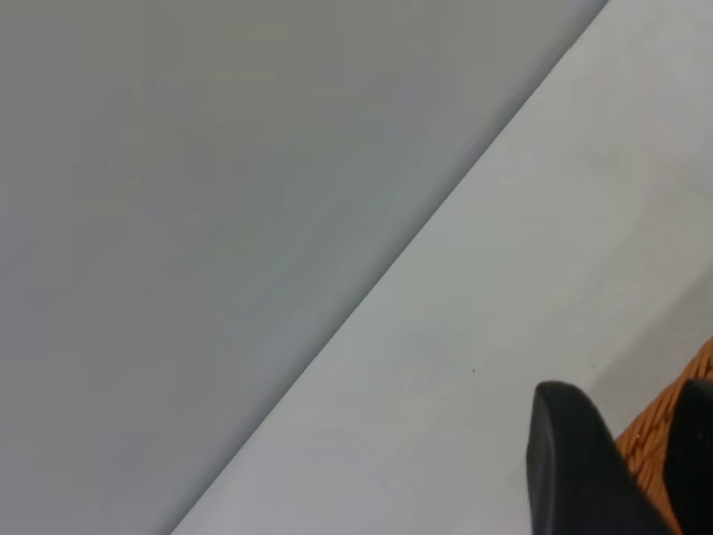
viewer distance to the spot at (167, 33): 39.9cm
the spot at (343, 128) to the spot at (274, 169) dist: 6.3cm
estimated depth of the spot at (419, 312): 54.3cm
